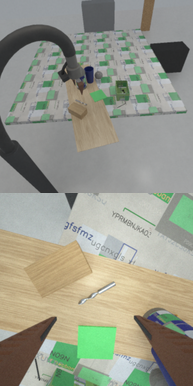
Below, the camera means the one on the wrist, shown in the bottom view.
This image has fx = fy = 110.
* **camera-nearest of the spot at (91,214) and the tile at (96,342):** the spot at (91,214)
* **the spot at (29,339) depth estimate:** 73 mm
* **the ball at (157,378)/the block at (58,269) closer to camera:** the block
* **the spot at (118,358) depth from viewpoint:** 277 mm
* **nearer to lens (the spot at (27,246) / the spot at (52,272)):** the spot at (52,272)
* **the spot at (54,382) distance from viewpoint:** 243 mm
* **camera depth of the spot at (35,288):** 225 mm
